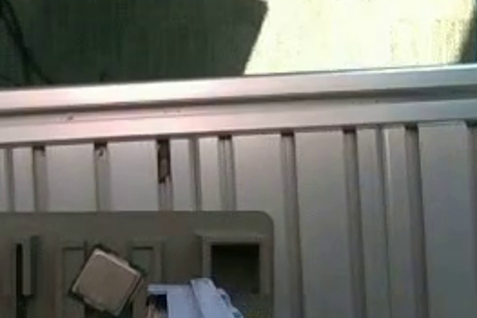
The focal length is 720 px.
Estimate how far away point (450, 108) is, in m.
0.459
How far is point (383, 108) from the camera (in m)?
0.459
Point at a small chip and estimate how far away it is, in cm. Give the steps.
Pixel: (107, 282)
Edge pixels: (81, 268), (131, 298)
Span in the image = √((131 − 81)² + (298 − 268)²) = 58 px
Physical span ≈ 3.5 cm
Distance from the camera = focal length × physical span ÷ span in the image = 720 × 3.5 ÷ 58 = 43.4 cm
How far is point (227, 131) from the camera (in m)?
0.461
